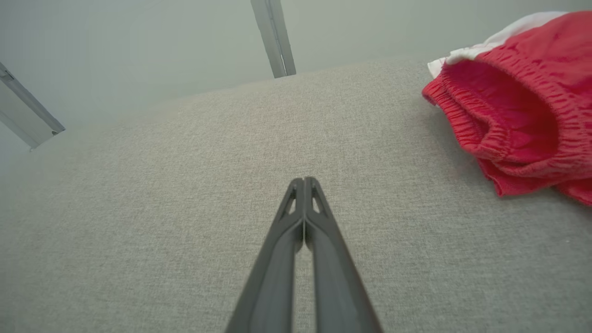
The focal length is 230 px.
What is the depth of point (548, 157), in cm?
12.6
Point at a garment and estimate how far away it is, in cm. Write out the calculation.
Position in the image: (510, 93)
Opposite edges: (507, 40), (507, 194)
Apparent size = 194 - 40 = 154 px
Actual size ≈ 10.3 cm
Distance = focal length * actual size / apparent size = 230 * 10.3 / 154 = 15.4 cm
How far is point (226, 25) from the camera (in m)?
0.63
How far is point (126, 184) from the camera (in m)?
0.26
